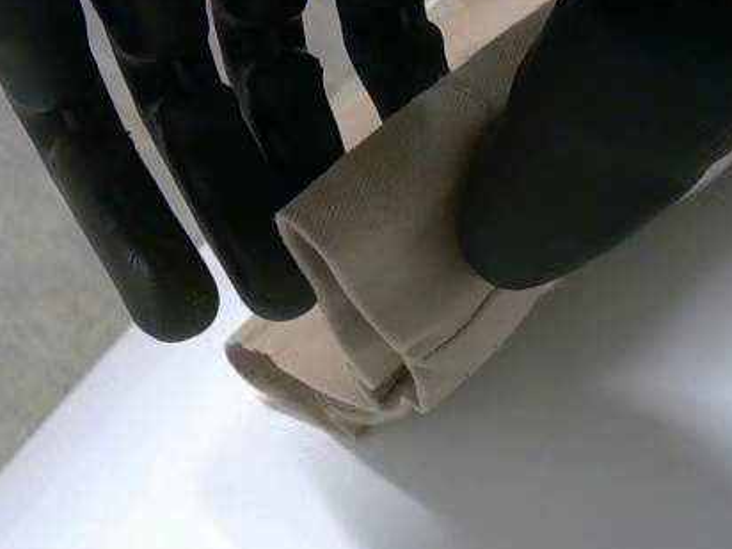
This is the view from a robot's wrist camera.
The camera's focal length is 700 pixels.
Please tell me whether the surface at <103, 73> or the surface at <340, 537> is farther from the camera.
surface at <103, 73>
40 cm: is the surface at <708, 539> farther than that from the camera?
no
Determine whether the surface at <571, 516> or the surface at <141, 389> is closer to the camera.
surface at <571, 516>
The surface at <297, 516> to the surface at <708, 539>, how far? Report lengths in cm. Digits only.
19.2
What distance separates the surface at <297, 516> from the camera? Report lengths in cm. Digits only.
32.0
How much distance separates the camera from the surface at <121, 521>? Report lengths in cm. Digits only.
43.0
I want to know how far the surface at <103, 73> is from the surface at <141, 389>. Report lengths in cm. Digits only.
28.3
